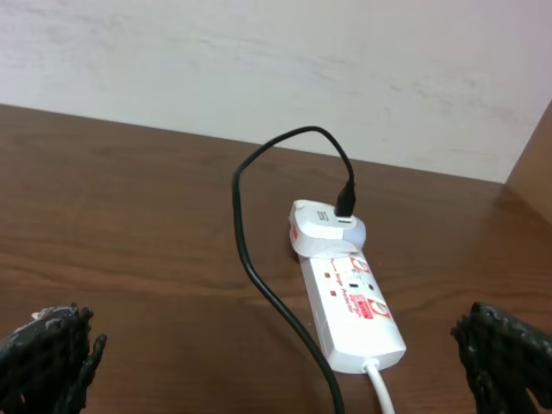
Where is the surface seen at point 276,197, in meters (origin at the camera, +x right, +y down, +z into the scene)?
(0.000, -0.013, 0.478)

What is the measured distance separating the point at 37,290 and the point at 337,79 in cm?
47.8

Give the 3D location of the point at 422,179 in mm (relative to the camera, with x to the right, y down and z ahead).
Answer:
(243, -45, 623)

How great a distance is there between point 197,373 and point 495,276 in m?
0.350

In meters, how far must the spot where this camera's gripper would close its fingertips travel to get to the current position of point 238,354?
0.192

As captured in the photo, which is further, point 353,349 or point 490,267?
point 490,267

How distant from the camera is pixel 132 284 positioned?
0.307 meters

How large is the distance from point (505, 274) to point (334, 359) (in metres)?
0.276

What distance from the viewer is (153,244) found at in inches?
13.97

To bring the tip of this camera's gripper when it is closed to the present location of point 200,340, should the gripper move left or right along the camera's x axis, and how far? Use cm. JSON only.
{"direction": "left", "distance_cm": 5.4}

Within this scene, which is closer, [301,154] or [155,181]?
[155,181]

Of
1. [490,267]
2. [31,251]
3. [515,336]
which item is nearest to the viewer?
[515,336]

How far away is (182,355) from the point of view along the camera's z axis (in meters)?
0.261

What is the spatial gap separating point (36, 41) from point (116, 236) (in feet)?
1.139

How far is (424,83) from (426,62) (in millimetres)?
32

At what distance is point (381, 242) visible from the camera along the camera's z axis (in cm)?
44.1

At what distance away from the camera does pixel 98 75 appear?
536 mm

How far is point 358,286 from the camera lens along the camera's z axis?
0.318 metres

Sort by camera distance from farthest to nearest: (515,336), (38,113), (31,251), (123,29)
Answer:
(38,113) > (123,29) > (31,251) > (515,336)

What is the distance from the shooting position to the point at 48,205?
37.3 cm

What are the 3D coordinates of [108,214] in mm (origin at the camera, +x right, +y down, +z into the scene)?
(-173, 8, 381)

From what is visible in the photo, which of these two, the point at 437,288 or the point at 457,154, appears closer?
the point at 437,288

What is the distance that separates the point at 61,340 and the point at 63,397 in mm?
14

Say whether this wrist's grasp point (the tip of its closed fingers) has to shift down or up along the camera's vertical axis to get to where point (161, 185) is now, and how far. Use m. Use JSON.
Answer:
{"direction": "up", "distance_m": 0.060}

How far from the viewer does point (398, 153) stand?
0.652m

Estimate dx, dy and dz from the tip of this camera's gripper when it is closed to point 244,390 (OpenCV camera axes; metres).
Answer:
(-0.019, 0.088, 0.153)

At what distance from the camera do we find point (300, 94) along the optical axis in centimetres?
57.9
